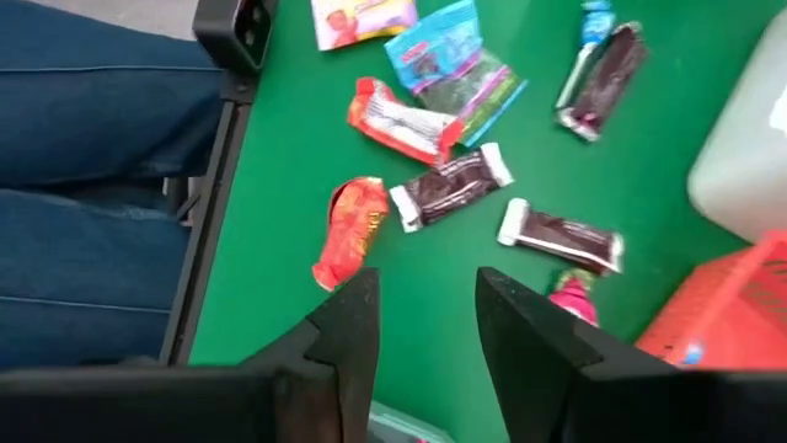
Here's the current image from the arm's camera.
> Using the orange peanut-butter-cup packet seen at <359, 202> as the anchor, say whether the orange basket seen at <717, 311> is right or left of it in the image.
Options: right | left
right
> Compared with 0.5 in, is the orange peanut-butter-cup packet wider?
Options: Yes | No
Yes
